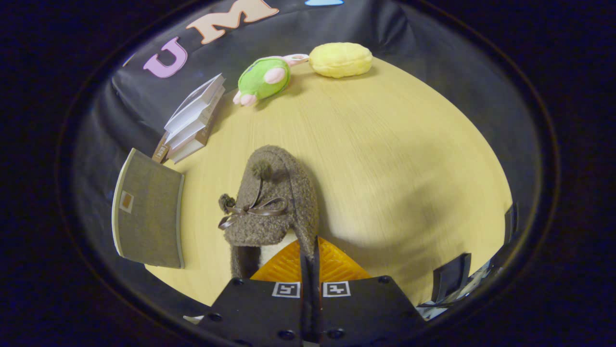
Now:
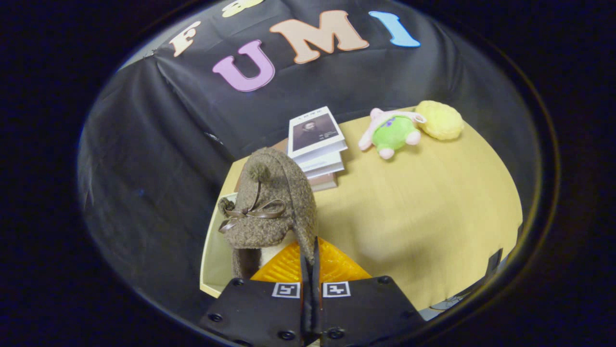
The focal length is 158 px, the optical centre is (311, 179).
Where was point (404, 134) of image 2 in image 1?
[264, 74]
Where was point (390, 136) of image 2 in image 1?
[250, 81]
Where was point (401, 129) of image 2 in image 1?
[261, 70]
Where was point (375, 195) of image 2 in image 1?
[228, 150]
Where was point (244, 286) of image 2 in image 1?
on the gripper
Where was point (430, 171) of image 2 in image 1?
[304, 112]
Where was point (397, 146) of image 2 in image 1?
[262, 90]
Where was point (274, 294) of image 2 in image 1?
on the gripper
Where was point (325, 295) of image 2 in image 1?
on the gripper
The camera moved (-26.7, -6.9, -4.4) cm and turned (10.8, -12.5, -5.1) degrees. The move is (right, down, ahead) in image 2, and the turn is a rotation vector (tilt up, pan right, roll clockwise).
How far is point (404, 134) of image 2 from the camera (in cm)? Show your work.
In image 1: (264, 74)
Lens distortion: too large to triangulate
Depth by eye ~ 35.5 cm
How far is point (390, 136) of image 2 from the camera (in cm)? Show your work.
In image 1: (250, 81)
Lens distortion: too large to triangulate
Depth by eye ~ 37.8 cm
